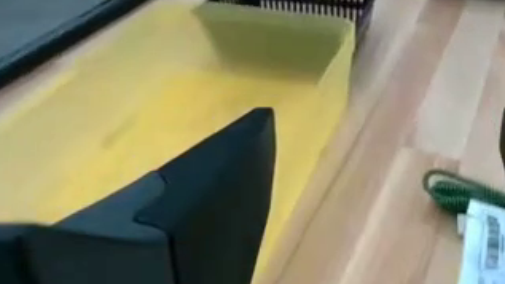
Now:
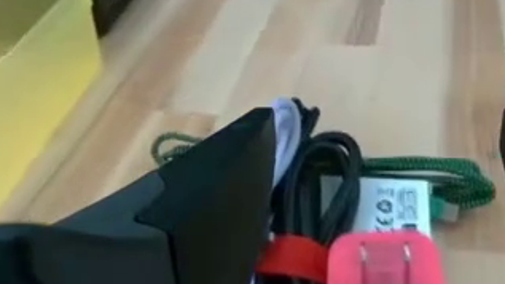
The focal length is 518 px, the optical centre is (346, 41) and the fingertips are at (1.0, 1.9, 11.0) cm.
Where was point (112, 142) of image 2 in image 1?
[372, 170]
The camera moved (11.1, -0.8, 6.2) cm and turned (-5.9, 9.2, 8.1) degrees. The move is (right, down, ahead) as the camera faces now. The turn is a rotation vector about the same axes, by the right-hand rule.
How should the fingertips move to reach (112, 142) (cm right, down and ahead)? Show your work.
Same point in image 1: (372, 170)
Lens distortion: small
Without the rotation = (372, 170) rotated by (5.9, -9.2, -8.1) degrees = (303, 116)
Parallax in x = 303 − 112 = 191 px
Pixels from centre = 303 − 346 = -43 px
Depth = (focal length × move right − pixels from centre × move ahead) / parallax = (518 × 11.1 − (-43) × 6.2) / 191 = (5749.8 − (-266.6)) / 191 = 6016.4 / 191 = 31.5 cm
Right of the camera = (x − centre x) × depth / focal length = (112 − 346) × 31.5 / 518 = -14.2 cm
Down from the camera = (y − centre y) × depth / focal length = (142 − 41) × 31.5 / 518 = 6.1 cm
Offset = (right, down, depth) − fingertips = (-14.2, 6.1, 31.5) − (1.0, 1.9, 11.0) = (-15.2, 4.2, 20.5) cm
Is that point where the fingertips would close? no
